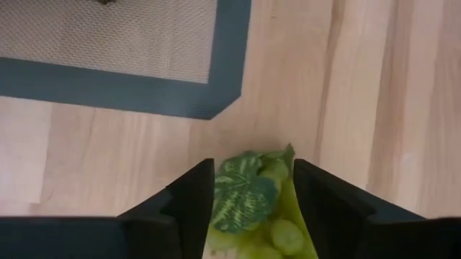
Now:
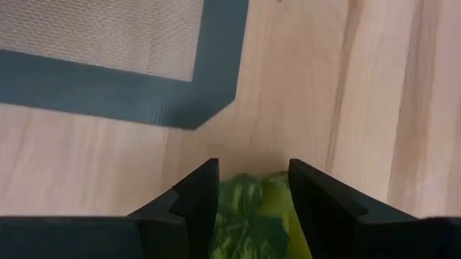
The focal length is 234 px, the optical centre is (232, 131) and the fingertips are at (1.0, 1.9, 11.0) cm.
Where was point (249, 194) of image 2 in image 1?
[251, 164]
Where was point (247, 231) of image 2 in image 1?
[248, 187]
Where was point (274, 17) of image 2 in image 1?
[270, 30]
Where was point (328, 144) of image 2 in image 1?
[317, 127]
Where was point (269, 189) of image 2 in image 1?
[265, 160]
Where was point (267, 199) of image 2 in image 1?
[265, 168]
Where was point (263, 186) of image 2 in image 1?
[263, 159]
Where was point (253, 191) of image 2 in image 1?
[254, 162]
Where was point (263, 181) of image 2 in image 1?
[262, 156]
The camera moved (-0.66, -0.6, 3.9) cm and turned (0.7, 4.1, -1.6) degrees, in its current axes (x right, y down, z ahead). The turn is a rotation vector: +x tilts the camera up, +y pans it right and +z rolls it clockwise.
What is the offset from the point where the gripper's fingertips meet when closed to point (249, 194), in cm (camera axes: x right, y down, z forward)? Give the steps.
Same point in image 1: (251, 164)
Lens distortion: small
Without the rotation = (251, 164) rotated by (-0.7, -4.1, 1.6) degrees = (233, 167)
Parallax in y = 167 - 194 = -27 px
Pixels from centre = 167 - 131 = 36 px
Depth = (focal length * move down - pixels from centre * move ahead) / parallax = (234 * (-0.6) - 36 * 3.9) / (-27) = (-140.4 - 140.4) / (-27) = -280.8 / (-27) = 10.4 cm
Right of the camera = (x - centre x) * depth / focal length = (249 - 232) * 10.4 / 234 = 0.8 cm
Down from the camera = (y - centre y) * depth / focal length = (194 - 131) * 10.4 / 234 = 2.8 cm
From the fingertips = (right, down, depth) - fingertips = (0.8, 2.8, 10.4) - (1.0, 1.9, 11.0) = (-0.2, 0.9, -0.6) cm
Between the fingers? yes
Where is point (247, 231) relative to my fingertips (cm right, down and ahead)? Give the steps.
Same point in image 1: (248, 187)
Lens distortion: small
Without the rotation = (248, 187) rotated by (-0.7, -4.1, 1.6) degrees = (230, 190)
Parallax in y = 190 - 231 = -41 px
Pixels from centre = 190 - 131 = 59 px
Depth = (focal length * move down - pixels from centre * move ahead) / parallax = (234 * (-0.6) - 59 * 3.9) / (-41) = (-140.4 - 230.1) / (-41) = -370.5 / (-41) = 9.0 cm
Right of the camera = (x - centre x) * depth / focal length = (247 - 232) * 9.0 / 234 = 0.6 cm
Down from the camera = (y - centre y) * depth / focal length = (231 - 131) * 9.0 / 234 = 3.8 cm
From the fingertips = (right, down, depth) - fingertips = (0.6, 3.8, 9.0) - (1.0, 1.9, 11.0) = (-0.4, 1.9, -2.0) cm
Between the fingers? maybe
